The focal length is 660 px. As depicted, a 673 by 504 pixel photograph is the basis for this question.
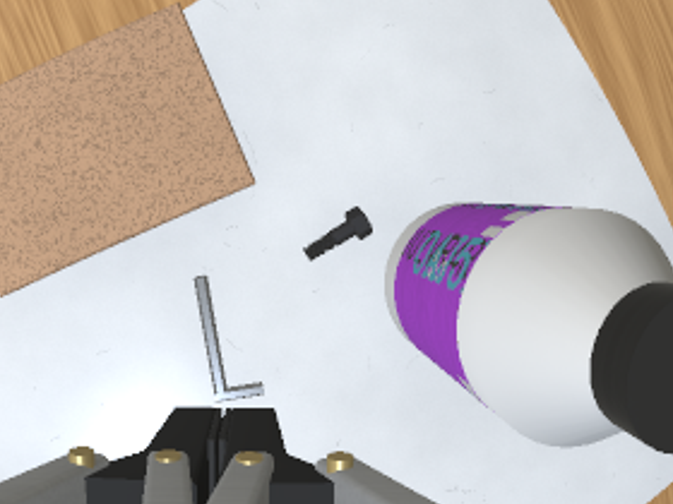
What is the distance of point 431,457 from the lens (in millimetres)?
239

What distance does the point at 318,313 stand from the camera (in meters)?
0.228

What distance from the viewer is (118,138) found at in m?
0.191

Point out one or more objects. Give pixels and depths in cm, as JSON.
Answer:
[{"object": "box", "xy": [92, 150], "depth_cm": 19.0}, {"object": "bolt", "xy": [342, 234], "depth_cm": 21.9}, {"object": "bottle", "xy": [568, 325], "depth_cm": 12.3}, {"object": "hex key", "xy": [215, 349], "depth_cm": 21.9}]

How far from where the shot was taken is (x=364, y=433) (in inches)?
9.21

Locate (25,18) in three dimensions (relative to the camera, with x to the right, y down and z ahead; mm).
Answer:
(-108, -84, 205)

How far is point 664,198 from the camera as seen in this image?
24.7 cm

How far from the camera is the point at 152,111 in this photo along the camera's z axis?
0.631ft

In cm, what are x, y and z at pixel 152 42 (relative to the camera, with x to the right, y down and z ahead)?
(-5.5, -6.5, 19.1)

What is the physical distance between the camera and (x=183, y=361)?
0.222 metres

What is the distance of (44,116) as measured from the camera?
0.187 m
